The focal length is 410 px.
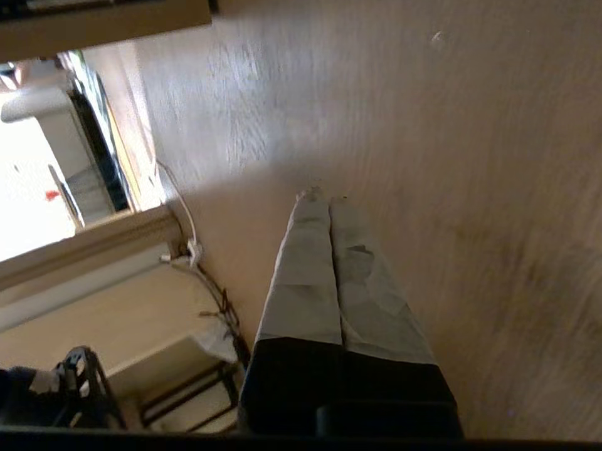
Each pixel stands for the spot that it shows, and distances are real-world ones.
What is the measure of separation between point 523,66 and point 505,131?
0.144 ft

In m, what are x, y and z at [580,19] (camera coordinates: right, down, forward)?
(0.148, -0.109, 0.216)

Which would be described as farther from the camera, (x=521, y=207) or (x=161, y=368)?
(x=161, y=368)

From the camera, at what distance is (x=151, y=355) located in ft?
4.03

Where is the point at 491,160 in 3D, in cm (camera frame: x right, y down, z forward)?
(13.8, -4.7, 29.4)

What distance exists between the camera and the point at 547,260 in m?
0.29

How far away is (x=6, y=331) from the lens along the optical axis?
1.26m

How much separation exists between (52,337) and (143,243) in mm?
403

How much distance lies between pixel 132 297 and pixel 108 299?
0.08m

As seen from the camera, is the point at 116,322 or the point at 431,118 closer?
the point at 431,118

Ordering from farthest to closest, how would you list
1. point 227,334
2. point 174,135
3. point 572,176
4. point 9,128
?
point 9,128 > point 227,334 > point 174,135 > point 572,176

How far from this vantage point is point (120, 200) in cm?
310.1

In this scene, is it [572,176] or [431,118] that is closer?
[572,176]

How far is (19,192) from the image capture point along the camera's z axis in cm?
276.2

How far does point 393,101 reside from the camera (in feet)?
1.16

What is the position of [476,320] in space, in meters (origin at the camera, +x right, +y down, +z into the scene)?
(0.160, 0.087, 0.372)

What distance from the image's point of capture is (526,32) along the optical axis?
0.24 metres

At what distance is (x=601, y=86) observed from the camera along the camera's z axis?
22.0 centimetres

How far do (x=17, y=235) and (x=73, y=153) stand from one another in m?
0.70

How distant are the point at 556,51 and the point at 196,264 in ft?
4.29

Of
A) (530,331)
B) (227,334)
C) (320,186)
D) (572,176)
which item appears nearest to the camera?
(572,176)

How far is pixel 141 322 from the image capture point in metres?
1.28

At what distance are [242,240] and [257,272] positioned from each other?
0.08 m
